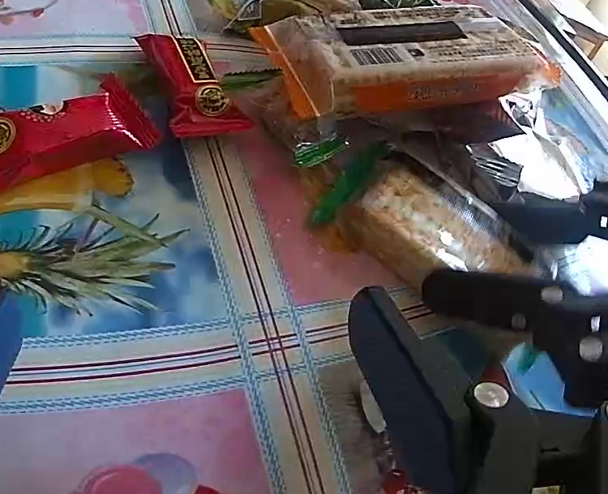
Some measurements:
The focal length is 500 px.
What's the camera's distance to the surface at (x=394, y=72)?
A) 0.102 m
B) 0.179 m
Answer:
B
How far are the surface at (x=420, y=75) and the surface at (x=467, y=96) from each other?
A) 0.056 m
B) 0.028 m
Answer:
B
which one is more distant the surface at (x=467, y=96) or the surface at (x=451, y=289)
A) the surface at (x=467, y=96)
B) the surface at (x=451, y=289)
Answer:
A
